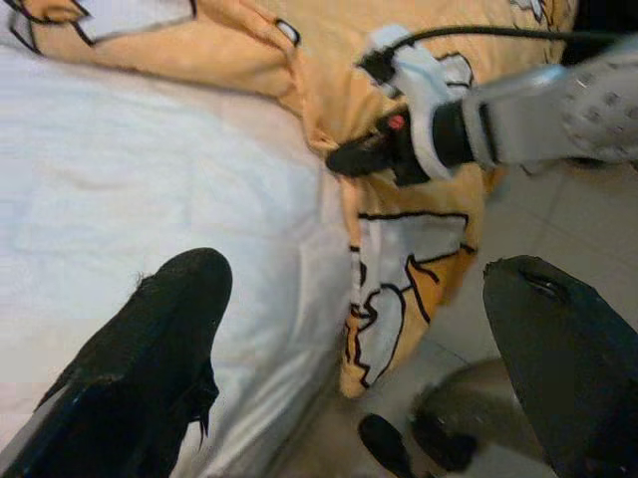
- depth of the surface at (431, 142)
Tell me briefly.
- Maybe 28.4 centimetres.
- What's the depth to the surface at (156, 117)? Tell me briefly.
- Maybe 38.3 centimetres.
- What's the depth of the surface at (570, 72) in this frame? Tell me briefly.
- Somewhere near 21.2 centimetres.
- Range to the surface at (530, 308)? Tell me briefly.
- Estimated at 8.1 centimetres.
